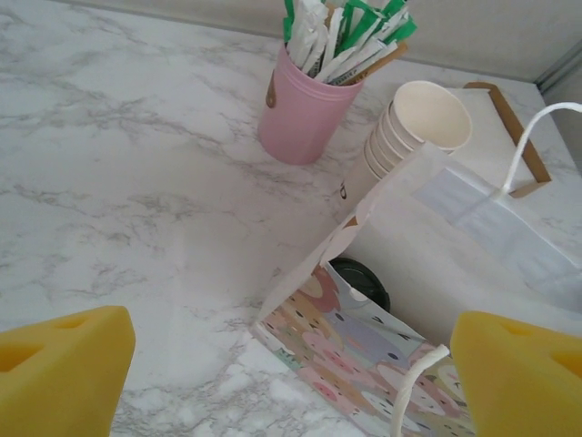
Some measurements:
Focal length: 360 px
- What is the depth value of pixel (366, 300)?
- 0.171 m
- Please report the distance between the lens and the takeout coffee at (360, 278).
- 0.329 m
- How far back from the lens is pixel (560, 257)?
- 0.230 m
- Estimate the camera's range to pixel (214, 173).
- 0.480 m
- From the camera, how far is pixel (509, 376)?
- 0.071 m
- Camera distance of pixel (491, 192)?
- 0.227 m
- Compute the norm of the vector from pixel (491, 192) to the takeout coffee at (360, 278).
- 0.140 m
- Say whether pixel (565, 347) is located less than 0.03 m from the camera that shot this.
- No
